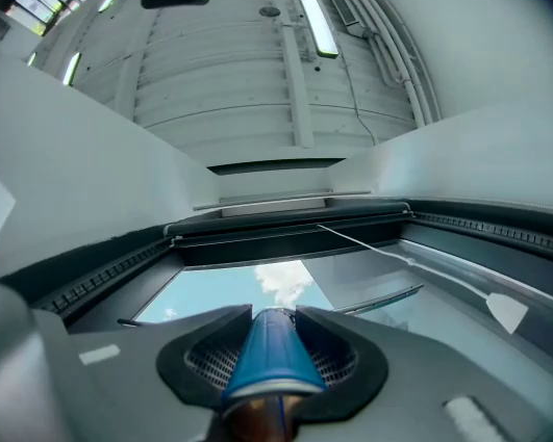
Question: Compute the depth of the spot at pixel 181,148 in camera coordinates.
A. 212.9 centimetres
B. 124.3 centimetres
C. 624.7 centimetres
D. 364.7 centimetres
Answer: B.

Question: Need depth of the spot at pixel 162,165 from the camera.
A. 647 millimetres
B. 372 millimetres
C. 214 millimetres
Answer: B.

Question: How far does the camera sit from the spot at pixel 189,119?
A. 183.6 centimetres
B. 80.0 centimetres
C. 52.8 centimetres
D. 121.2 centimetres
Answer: D.

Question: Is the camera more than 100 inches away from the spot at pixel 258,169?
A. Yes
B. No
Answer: B.

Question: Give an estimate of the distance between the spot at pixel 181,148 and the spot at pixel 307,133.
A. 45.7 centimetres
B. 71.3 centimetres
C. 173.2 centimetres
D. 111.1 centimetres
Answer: D.

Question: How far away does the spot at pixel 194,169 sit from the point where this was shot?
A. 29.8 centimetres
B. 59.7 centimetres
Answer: B.

